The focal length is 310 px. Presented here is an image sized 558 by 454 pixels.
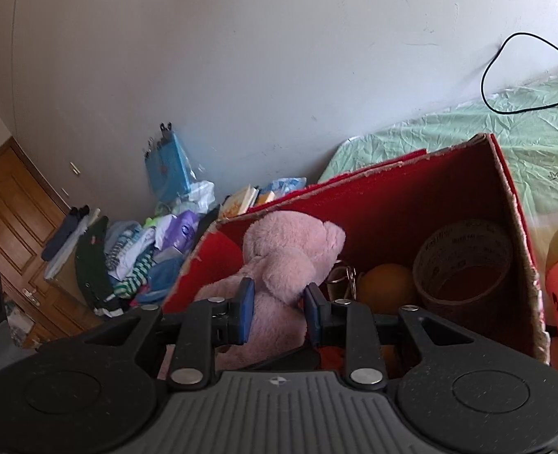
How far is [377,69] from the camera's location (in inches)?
19.10

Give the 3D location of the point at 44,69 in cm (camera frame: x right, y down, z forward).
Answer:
(-101.3, -65.9, 88.9)

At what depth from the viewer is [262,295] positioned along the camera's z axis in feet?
0.443

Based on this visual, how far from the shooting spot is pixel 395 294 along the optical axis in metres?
0.228

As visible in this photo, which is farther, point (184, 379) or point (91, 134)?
point (91, 134)

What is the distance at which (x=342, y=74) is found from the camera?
524mm

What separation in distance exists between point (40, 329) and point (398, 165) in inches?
107.20

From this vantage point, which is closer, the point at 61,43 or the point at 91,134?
the point at 61,43

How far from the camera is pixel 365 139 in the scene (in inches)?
22.74

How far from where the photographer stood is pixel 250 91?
0.642m

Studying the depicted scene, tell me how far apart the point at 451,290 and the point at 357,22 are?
0.455 metres

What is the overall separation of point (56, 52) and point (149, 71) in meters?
0.552

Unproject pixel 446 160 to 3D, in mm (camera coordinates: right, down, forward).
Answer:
(119, -46, 190)

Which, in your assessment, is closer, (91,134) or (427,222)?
(427,222)

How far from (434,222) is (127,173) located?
1221 millimetres

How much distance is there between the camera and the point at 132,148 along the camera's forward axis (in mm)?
1010

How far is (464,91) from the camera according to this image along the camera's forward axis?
1.416ft
